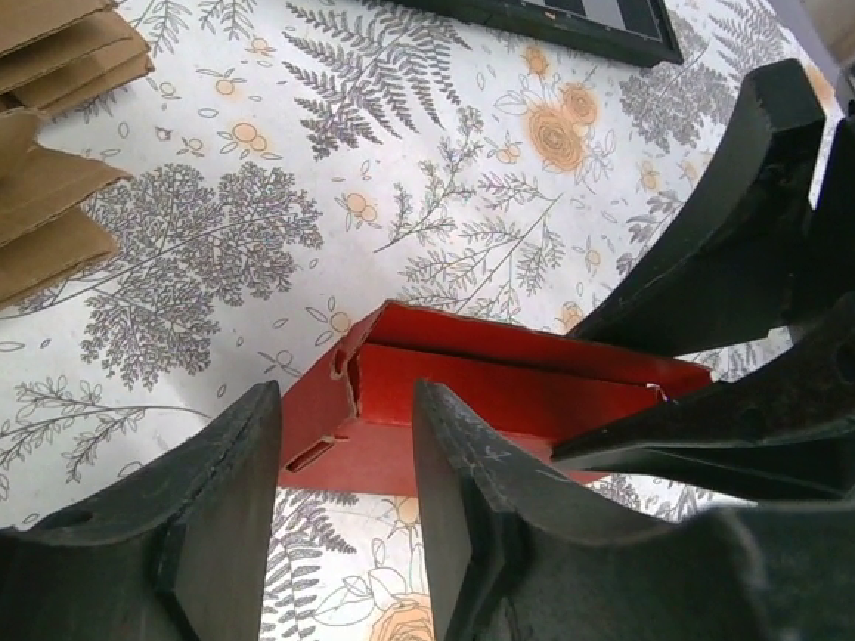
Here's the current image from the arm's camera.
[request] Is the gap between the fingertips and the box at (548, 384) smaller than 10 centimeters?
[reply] yes
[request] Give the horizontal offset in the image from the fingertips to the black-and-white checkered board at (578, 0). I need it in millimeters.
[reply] right: 142 millimeters
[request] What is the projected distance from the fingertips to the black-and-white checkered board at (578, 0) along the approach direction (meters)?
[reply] about 0.331 meters
